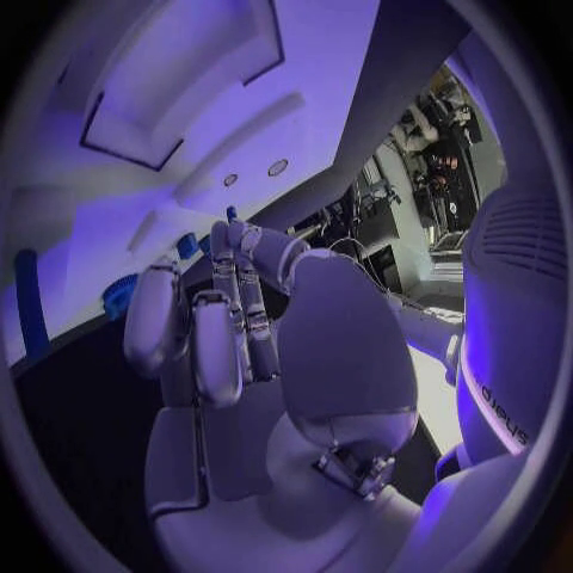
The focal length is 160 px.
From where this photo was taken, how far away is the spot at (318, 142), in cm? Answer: 14.1
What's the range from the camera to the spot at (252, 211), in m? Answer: 0.237
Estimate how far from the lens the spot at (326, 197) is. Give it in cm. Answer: 43.9
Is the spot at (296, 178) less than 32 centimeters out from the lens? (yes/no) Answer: yes
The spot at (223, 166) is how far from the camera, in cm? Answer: 10.1
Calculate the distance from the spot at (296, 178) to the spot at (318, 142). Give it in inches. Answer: 2.5
